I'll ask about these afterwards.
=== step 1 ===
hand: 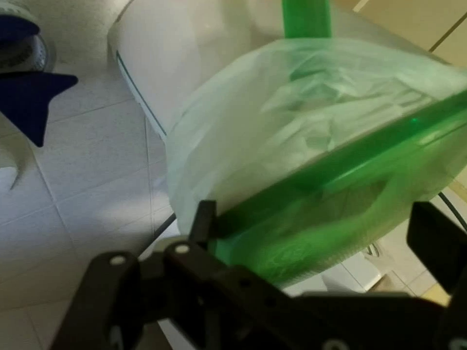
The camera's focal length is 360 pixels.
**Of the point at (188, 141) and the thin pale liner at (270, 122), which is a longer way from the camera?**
It would be the point at (188, 141).

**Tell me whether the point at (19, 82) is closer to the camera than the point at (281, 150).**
No.

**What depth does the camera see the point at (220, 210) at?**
It's about 15.8 cm away.

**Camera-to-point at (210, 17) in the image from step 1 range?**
That's 21.6 cm.

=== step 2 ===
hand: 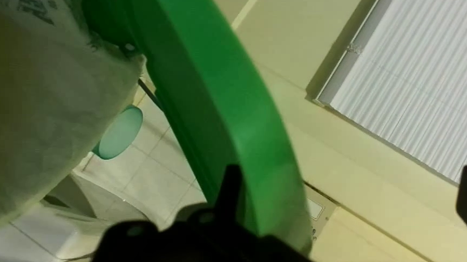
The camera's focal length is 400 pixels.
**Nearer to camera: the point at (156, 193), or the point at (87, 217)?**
The point at (87, 217) is nearer.

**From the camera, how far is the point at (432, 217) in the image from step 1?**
Roughly 13.8 cm from the viewpoint.

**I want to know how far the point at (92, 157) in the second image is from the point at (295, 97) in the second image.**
Around 45.2 cm, point to point.

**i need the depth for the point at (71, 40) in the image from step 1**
26.8 cm or so.

